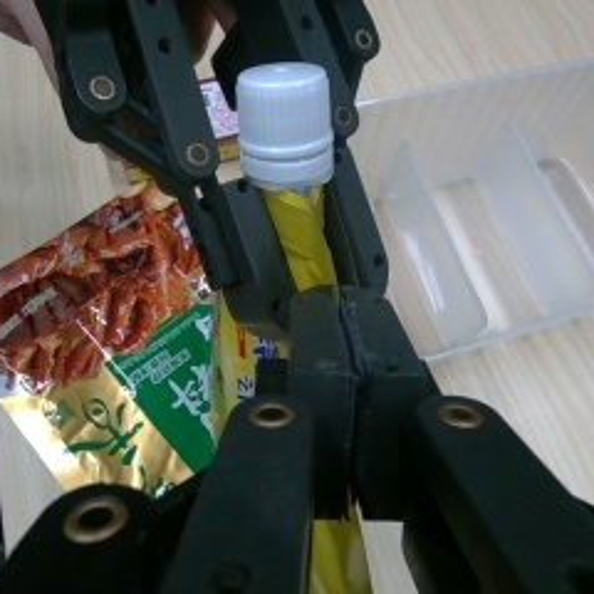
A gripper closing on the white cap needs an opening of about 2.0 cm.
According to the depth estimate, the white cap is 11.5 cm from the camera.
